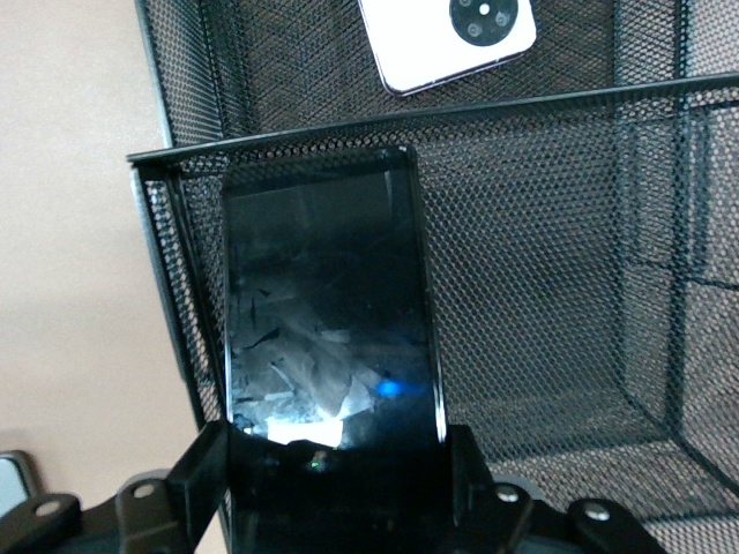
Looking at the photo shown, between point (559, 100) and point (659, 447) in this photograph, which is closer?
point (559, 100)

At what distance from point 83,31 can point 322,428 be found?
11.65 inches

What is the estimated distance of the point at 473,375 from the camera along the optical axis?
320mm

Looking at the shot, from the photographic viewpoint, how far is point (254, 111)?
0.289 m

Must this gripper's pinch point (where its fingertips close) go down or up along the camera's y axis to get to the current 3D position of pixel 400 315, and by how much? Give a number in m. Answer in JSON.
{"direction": "up", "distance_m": 0.047}

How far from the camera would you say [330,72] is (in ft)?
0.937

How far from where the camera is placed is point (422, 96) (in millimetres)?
286

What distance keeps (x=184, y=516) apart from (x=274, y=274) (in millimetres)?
77

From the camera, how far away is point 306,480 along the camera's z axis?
145mm

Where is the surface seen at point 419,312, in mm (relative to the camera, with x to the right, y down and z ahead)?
(16, 11, 151)

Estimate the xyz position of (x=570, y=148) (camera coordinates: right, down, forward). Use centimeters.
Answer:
(13.2, -8.7, 29.5)

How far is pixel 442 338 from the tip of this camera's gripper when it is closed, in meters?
0.163

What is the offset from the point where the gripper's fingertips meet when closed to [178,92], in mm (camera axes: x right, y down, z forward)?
(-69, -136, 18)

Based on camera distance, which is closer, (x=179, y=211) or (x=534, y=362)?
(x=179, y=211)

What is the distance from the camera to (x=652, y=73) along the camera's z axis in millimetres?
254

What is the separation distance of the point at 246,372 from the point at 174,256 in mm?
53

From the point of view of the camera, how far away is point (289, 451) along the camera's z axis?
0.479 ft

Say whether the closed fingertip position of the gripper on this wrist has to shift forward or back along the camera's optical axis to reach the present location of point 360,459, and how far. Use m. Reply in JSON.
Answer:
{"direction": "back", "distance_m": 0.020}

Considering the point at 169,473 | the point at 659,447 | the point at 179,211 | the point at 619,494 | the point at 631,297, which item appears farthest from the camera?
the point at 631,297

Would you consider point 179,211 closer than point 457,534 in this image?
No

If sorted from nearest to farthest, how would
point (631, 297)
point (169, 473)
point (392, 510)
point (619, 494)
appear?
1. point (169, 473)
2. point (392, 510)
3. point (619, 494)
4. point (631, 297)

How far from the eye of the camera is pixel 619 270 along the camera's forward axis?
1.005 ft

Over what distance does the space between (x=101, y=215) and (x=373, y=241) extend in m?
0.240

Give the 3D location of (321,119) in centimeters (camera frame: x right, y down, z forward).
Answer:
(-3.3, -10.5, 29.2)

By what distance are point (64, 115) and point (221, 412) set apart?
238mm

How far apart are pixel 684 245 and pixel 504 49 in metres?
0.147

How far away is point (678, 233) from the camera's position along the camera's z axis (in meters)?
0.247
